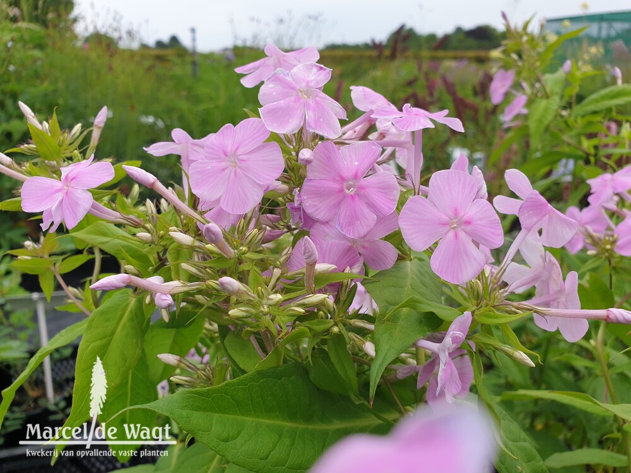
Let me know the length of the tubular flower tube at (160, 190). In cm, please. Answer in JSON.
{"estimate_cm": 2.7}
How far is the pink flower bud at (112, 282) from me, looking through this camera (cm)? Answer in JSON.
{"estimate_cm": 19.0}
Let me know the depth of the tubular flower tube at (160, 190). In cm, please. Answer in JSON.
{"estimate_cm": 20.4}
Give your best guess for how wide the pink flower petal at (421, 223) is. In cm, please. Answer in JSON.
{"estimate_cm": 1.3}
The pink flower bud at (112, 282) — how wide is it in reality (cm)? Answer in JSON.
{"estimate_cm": 0.3}
Work out how far the pink flower petal at (421, 223) is from the camera's viewpoint. In cm, please. Answer in JSON.
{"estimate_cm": 19.1}
Would you mind estimating how wide the pink phlox flower at (452, 225) is (cm)? Answer in JSON.
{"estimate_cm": 2.8}
What's the z-distance of the broad green leaf at (109, 345) from the camera (cm)? Answer in JSON.
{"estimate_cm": 21.4}
